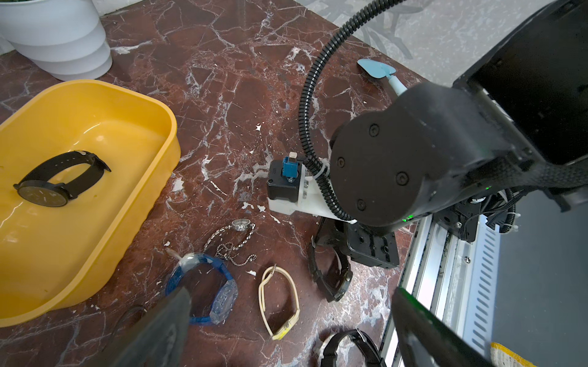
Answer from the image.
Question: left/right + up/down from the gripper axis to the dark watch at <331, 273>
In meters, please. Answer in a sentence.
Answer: The alignment correction needed for the dark watch at <331, 273> in the gripper's own frame is 0.053 m to the right and 0.145 m down.

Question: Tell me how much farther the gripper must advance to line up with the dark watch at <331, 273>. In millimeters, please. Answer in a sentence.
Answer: The forward offset of the dark watch at <331, 273> from the gripper's fingertips along the gripper's axis is 137 mm.

